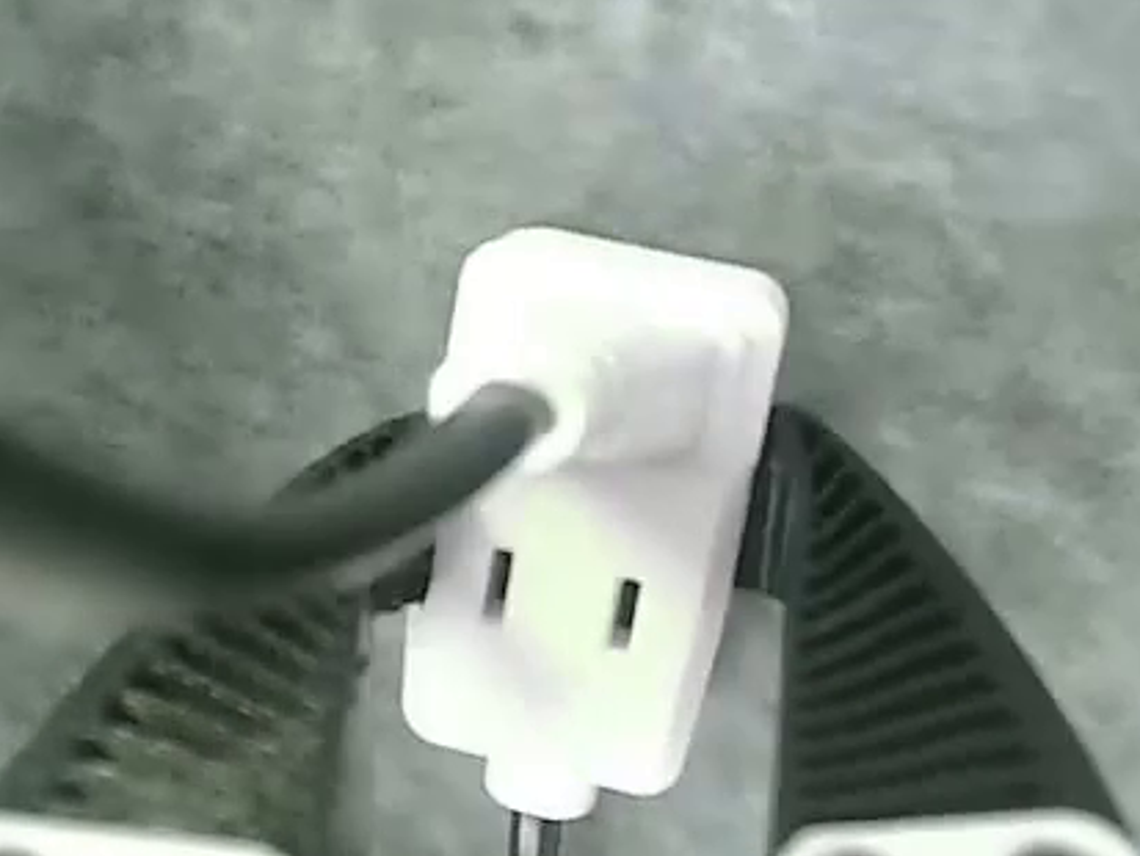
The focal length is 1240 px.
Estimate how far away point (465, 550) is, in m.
0.118
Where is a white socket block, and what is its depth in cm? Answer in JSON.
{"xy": [605, 343], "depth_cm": 10.8}
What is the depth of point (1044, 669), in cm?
13.2
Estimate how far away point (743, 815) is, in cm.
13.7
